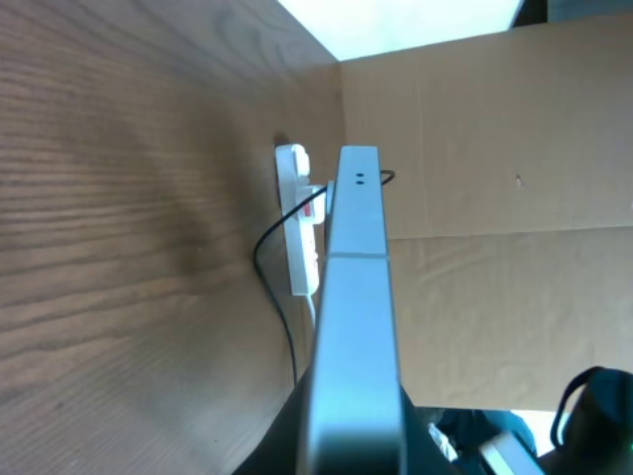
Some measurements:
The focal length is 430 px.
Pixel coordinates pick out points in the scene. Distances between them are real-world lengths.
> What's the spatial distance between the spot at (198, 41) and the spot at (86, 98)? Round it.
~17 cm
> how far is it the spot at (617, 449) to the spot at (100, 366)
Round it.
~34 cm
> What's the camera's distance to the spot at (5, 82)? Round it.
~23 cm
